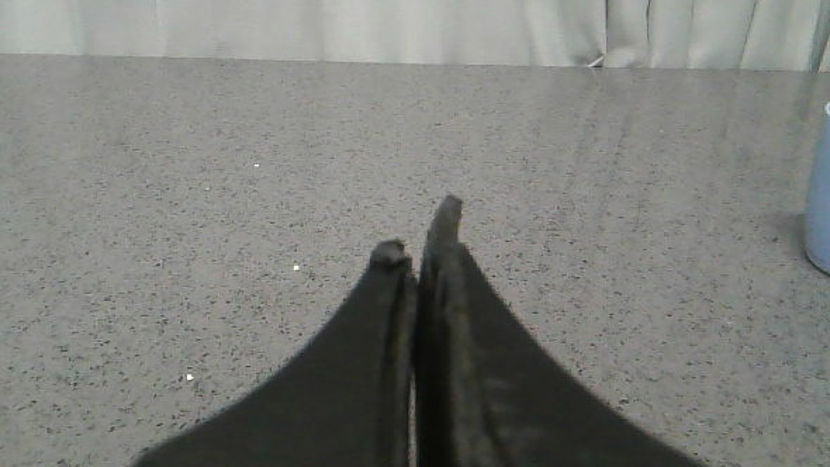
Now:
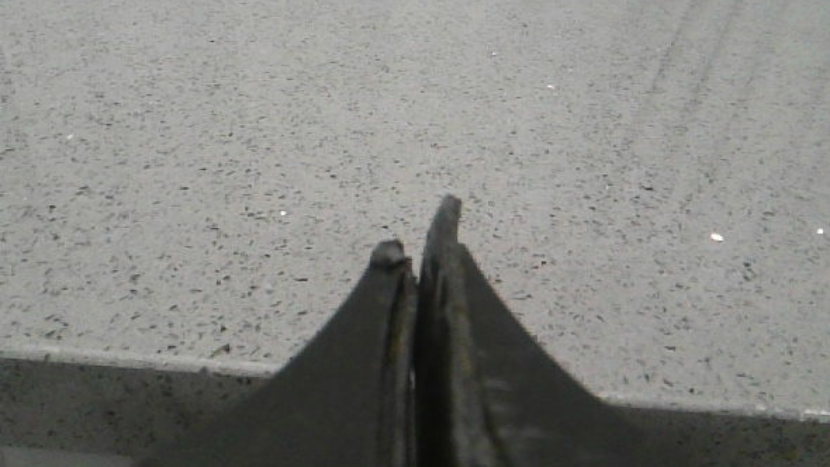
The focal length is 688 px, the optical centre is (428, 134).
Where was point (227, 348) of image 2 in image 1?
out of view
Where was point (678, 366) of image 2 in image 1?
out of view
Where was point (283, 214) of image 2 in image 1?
hidden
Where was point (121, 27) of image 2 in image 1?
[76, 259]
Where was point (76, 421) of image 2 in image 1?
out of view
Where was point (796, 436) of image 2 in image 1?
out of view
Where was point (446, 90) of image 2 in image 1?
hidden
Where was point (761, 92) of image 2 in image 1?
[629, 256]
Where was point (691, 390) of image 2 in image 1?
out of view
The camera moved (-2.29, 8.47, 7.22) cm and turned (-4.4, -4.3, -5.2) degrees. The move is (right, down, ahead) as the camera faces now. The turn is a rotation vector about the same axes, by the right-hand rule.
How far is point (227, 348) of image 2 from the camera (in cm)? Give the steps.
Same point in image 1: out of view, so can't triangulate
Estimated depth ≈ 19.0 cm
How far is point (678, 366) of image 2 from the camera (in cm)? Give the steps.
Same point in image 1: out of view, so can't triangulate
Estimated depth ≈ 20.0 cm
